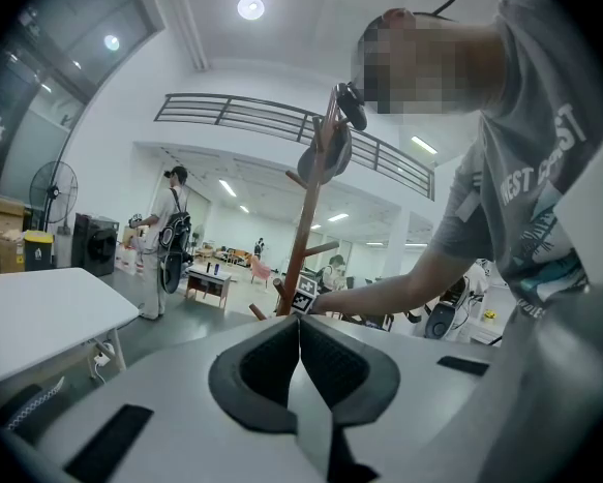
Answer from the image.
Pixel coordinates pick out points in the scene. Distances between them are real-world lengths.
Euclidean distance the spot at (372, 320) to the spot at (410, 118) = 4.7 metres
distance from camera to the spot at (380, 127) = 2.7 metres
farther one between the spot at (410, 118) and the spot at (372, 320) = the spot at (410, 118)
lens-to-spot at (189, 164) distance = 3.2 metres
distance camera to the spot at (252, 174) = 3.1 metres
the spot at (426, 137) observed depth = 3.2 metres
